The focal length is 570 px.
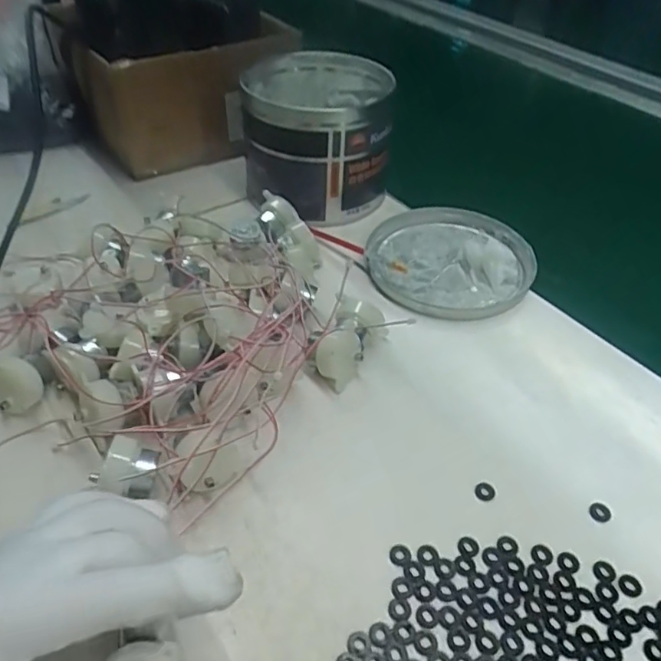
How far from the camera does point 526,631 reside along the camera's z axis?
0.859ft

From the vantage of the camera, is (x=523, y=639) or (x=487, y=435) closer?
(x=523, y=639)

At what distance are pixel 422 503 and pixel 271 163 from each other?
29.8cm

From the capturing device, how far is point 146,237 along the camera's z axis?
0.416 metres

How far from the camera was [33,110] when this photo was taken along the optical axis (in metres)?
0.573

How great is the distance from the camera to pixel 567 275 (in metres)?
0.885

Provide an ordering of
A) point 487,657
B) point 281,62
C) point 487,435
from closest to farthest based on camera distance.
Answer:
point 487,657 < point 487,435 < point 281,62

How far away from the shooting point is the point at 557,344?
0.402 metres

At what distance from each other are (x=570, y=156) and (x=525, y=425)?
574mm

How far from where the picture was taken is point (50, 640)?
204 millimetres

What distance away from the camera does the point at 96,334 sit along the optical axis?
0.352m

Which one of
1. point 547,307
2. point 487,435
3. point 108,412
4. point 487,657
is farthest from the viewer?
point 547,307

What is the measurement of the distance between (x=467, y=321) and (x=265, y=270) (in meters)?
0.147

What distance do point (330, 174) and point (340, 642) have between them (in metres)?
0.342

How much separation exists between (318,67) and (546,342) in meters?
0.322

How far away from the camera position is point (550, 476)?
0.321 meters

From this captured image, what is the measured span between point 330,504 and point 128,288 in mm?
200

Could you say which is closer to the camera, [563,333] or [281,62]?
[563,333]

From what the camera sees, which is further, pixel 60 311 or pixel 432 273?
pixel 432 273

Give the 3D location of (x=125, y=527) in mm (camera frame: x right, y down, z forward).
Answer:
(-87, 84, 244)

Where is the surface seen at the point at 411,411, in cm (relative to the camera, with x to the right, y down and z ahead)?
(5.0, 5.0, 35.5)

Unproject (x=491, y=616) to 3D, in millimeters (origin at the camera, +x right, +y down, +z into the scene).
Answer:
(75, 132, 266)

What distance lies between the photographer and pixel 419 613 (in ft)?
0.872
